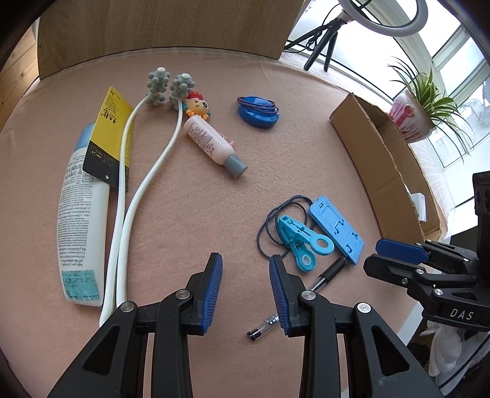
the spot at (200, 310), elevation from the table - 5.6cm
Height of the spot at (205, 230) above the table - 0.0cm
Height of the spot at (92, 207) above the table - 2.4cm
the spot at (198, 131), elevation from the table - 1.7cm
